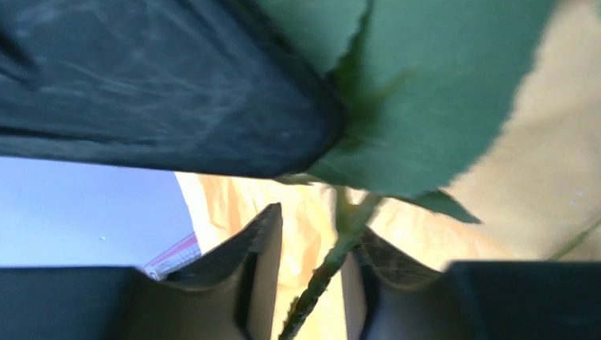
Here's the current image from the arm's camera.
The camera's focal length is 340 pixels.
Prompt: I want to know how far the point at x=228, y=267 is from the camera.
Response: Around 79 mm.

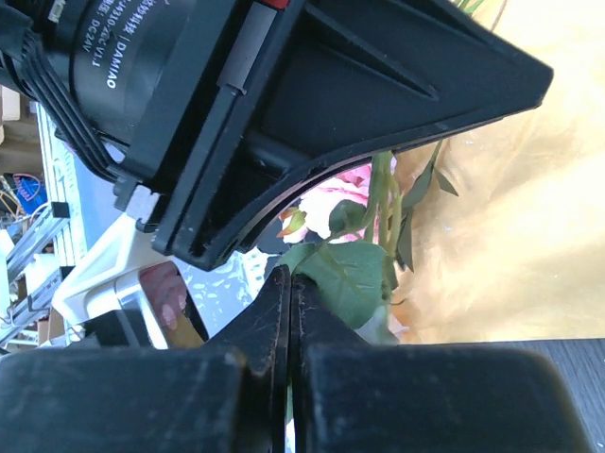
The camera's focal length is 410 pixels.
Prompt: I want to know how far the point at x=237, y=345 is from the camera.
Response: Around 77 mm.

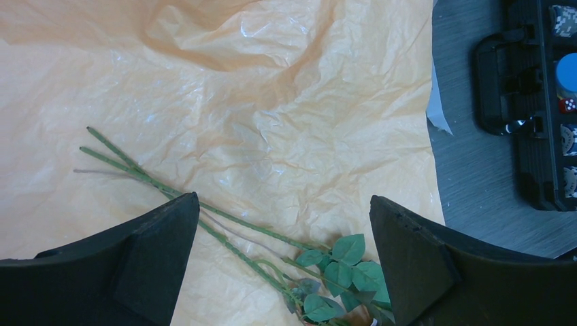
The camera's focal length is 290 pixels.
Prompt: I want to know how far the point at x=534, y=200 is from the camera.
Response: Around 379 mm.

